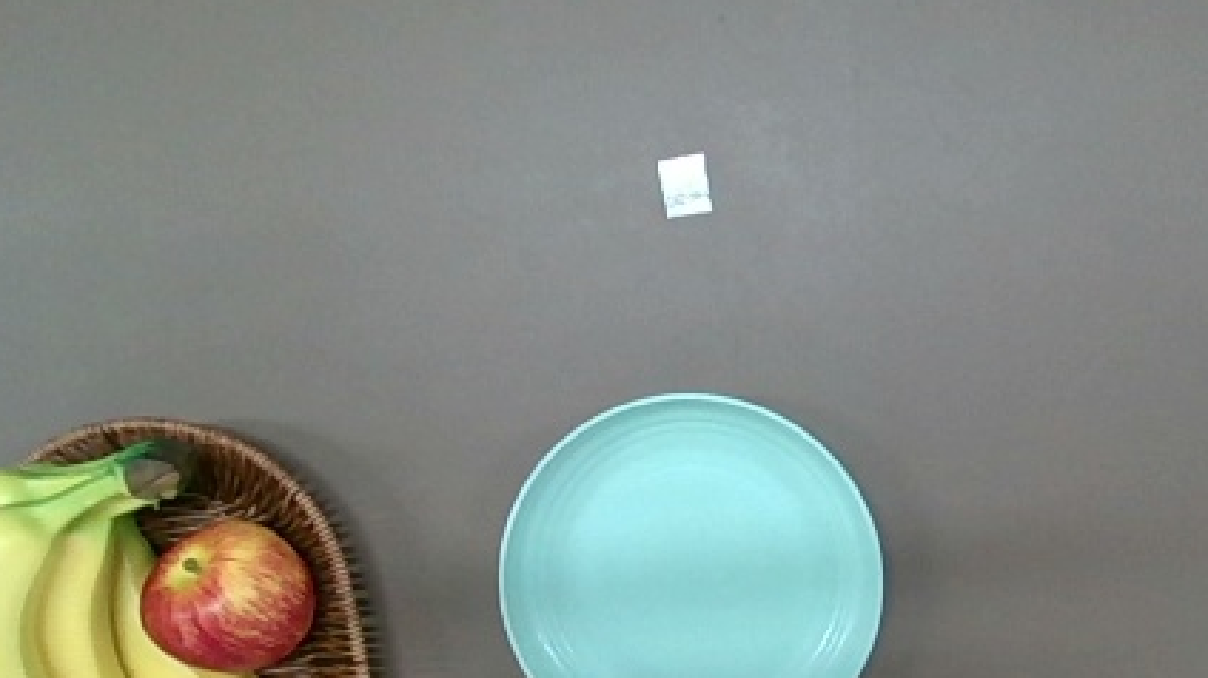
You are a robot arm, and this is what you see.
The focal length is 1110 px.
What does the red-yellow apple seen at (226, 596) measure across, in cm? 7.7
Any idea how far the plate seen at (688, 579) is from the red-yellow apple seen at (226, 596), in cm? 22.6
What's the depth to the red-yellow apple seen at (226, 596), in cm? 52.3
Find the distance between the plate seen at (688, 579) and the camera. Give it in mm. 589
